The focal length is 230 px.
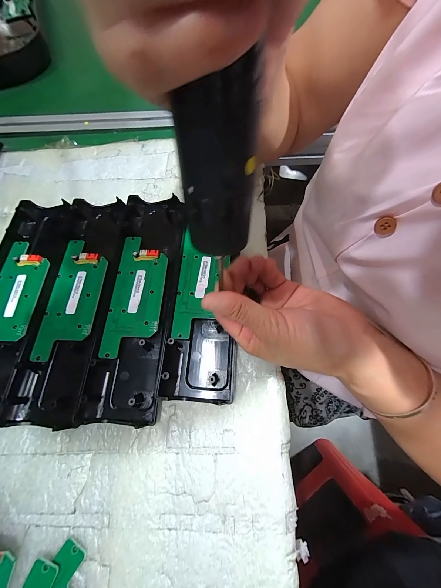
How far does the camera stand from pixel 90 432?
0.209 metres

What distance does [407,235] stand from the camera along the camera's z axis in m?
0.138

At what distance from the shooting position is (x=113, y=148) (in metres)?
0.340

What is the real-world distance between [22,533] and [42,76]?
0.690 metres

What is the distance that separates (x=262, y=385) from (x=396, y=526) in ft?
1.819

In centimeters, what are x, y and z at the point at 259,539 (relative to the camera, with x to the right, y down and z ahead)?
(3.0, 18.8, 17.6)

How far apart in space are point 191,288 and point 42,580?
0.817 ft

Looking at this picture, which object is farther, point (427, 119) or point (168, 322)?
point (168, 322)

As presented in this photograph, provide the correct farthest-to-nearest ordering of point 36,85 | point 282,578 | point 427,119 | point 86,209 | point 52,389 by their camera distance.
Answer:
point 36,85 > point 86,209 > point 52,389 > point 282,578 > point 427,119

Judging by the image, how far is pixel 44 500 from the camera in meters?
0.192

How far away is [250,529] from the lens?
17.8cm

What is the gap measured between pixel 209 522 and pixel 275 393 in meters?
0.112

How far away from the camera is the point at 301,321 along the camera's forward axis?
0.155 metres

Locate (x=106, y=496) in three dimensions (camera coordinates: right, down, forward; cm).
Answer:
(-9.5, 17.0, 19.1)

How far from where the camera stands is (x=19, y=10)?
52.2cm

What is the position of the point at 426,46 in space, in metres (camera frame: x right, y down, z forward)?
(0.107, -0.129, 0.119)

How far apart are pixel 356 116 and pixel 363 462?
114.0cm

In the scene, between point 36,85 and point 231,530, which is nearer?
point 231,530

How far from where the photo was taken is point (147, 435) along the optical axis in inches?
8.10

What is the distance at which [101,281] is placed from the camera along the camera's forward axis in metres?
0.252

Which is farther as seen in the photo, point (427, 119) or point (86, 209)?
point (86, 209)

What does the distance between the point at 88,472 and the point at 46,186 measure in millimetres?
354

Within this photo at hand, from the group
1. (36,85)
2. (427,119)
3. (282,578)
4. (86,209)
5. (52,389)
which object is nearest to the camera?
(427,119)
